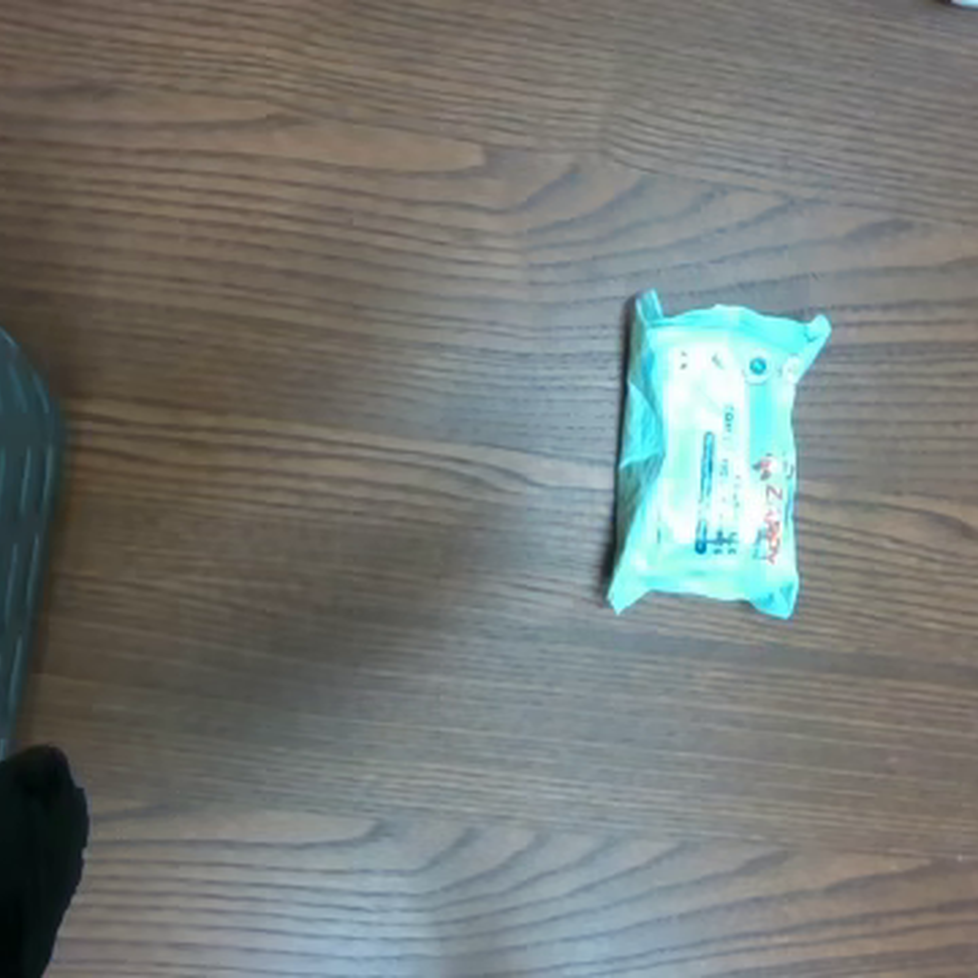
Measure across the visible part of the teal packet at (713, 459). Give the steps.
True size ≈ 11.6 cm
Edge pixels: (697, 592), (733, 307)
Apparent size = √((733 − 697)² + (592 − 307)²) = 287 px
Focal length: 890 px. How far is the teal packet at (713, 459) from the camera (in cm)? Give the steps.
Depth = focal length × true size ÷ apparent size = 890 × 11.6 ÷ 287 = 36.0 cm
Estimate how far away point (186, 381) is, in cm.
35.3
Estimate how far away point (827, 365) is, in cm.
38.1
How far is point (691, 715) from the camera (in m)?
0.39
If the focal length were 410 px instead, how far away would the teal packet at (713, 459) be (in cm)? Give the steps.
Depth = focal length × true size ÷ apparent size = 410 × 11.6 ÷ 287 = 16.6 cm
